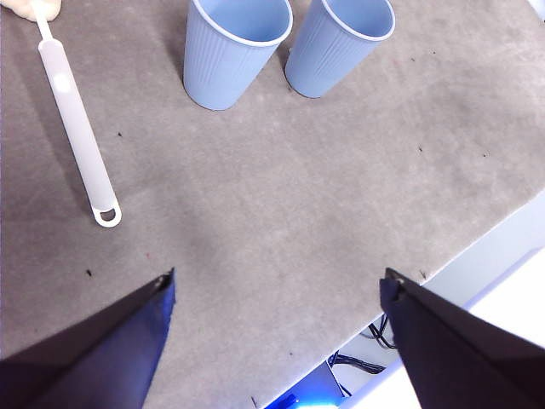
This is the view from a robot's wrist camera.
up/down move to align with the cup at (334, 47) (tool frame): up by 0.083 m
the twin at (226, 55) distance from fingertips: 0.228 m
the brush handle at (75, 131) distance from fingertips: 0.250 m
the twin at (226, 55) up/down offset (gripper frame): up by 0.075 m
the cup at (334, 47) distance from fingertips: 0.285 m
